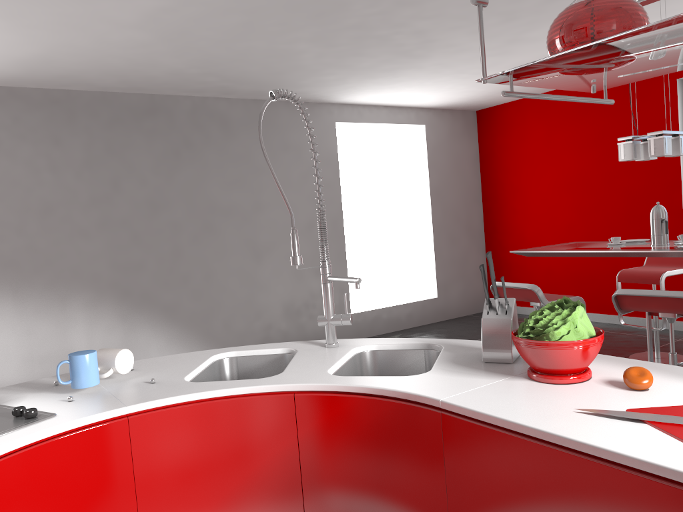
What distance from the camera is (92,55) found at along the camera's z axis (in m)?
4.05

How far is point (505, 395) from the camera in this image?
1431 millimetres

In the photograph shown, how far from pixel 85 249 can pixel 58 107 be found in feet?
3.88

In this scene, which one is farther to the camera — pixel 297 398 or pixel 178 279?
pixel 178 279

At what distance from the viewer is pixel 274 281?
5991 millimetres

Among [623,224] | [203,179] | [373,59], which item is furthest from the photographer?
[623,224]

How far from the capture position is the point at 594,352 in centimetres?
146

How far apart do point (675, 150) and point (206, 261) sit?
12.9ft

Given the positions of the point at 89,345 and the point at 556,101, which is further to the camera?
the point at 556,101

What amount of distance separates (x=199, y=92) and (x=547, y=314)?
4.56 m

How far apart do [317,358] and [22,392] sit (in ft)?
3.05

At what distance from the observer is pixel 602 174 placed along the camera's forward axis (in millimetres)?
6268

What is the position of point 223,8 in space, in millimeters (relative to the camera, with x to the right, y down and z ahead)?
(-679, -1421, 3392)

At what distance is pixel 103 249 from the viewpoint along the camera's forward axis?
200 inches

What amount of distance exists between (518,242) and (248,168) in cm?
348

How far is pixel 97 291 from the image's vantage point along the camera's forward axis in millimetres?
5045

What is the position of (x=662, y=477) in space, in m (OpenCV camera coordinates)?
(0.55, 0.38, 1.01)

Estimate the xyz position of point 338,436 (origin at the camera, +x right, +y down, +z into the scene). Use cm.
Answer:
(-1, 51, 166)

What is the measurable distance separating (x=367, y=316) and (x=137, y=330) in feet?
8.30

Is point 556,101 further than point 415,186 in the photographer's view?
No

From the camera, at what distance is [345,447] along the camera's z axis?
1650 mm

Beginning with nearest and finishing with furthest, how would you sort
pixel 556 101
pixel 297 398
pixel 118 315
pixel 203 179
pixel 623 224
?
pixel 297 398 < pixel 118 315 < pixel 203 179 < pixel 623 224 < pixel 556 101

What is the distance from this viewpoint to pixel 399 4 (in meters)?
3.56
